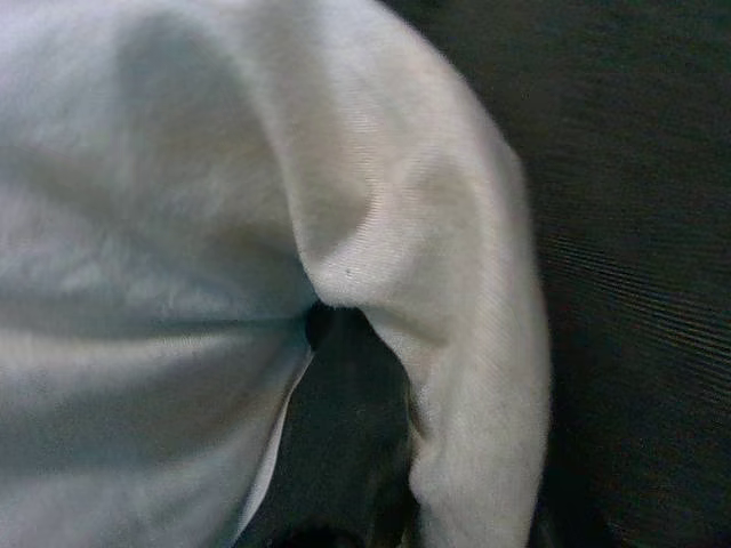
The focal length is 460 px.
<question>How far from the camera would you say the surface at column 377, row 295 is? Tell me briefly.</question>
<answer>The distance from the camera to the surface at column 377, row 295 is 64 millimeters.</answer>
<question>What's the depth of the surface at column 436, row 117 in this frame? Tell me briefly.</question>
<answer>From the lens, the surface at column 436, row 117 is about 62 millimeters away.</answer>
<question>How far does the camera sit from the surface at column 545, row 399? Tell me briefly.</question>
<answer>Measured from the camera, the surface at column 545, row 399 is 61 millimeters away.</answer>
<question>How far is the surface at column 367, row 227 from where the picture was taken? Tell me briefly.</question>
<answer>The range from the camera to the surface at column 367, row 227 is 64 millimeters.</answer>
<question>How far is the surface at column 367, row 227 from the surface at column 346, row 291? Tell me briefly.</question>
<answer>The surface at column 367, row 227 and the surface at column 346, row 291 are 9 millimeters apart.</answer>
